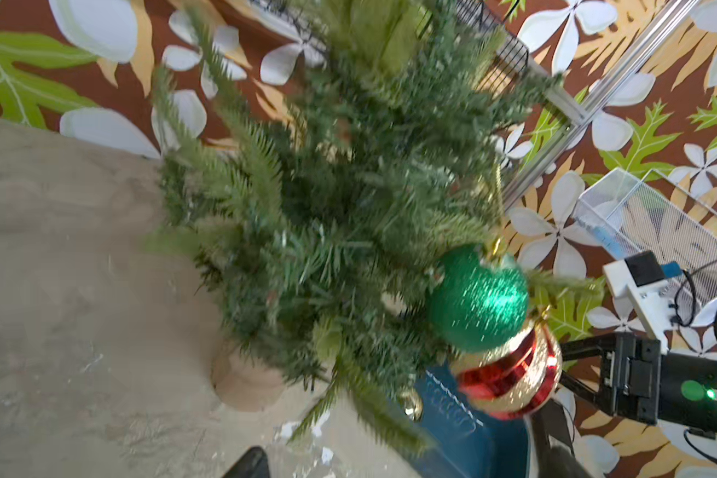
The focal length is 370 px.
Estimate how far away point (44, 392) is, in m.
0.292
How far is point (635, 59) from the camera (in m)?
0.764
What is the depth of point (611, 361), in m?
0.316
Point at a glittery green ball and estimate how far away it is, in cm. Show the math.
Location: (480, 298)
Edges: (436, 288), (526, 312)
Size in pixels = √((526 − 436)² + (312 − 288)²) = 93 px
Actual size ≈ 4.9 cm
Depth = focal length × actual size ÷ size in pixels = 370 × 4.9 ÷ 93 = 19.5 cm
